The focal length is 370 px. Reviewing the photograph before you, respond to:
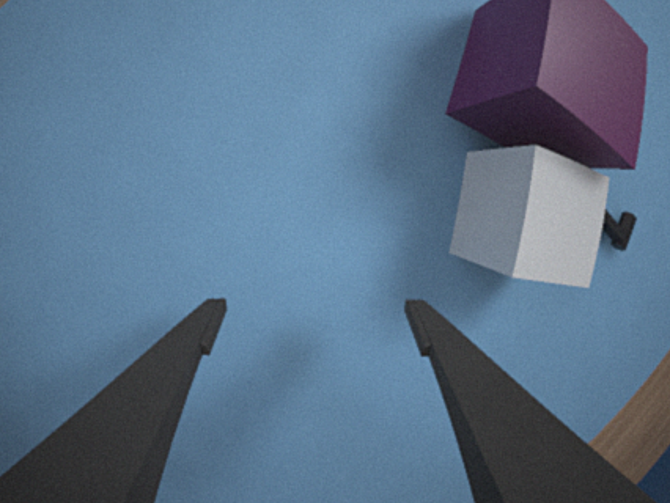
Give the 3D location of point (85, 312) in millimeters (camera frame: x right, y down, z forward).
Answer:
(-94, 24, 115)

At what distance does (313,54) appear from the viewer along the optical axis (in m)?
0.116

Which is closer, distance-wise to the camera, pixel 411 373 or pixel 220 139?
pixel 220 139

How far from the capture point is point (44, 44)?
92mm

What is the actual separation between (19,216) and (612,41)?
221mm

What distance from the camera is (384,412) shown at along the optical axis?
14.9cm

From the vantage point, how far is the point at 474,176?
0.128 metres

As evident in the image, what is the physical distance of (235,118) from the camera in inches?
4.53

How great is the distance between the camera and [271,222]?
0.407ft

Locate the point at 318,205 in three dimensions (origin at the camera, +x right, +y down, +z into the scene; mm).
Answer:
(-6, -16, 126)

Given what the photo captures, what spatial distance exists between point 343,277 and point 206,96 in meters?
0.080

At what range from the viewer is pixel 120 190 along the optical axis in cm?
11.1

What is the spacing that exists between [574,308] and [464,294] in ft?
0.247

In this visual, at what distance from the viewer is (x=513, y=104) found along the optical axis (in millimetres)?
96

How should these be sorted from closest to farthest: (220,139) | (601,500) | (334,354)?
(601,500) → (220,139) → (334,354)

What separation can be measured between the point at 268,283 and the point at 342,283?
27 mm
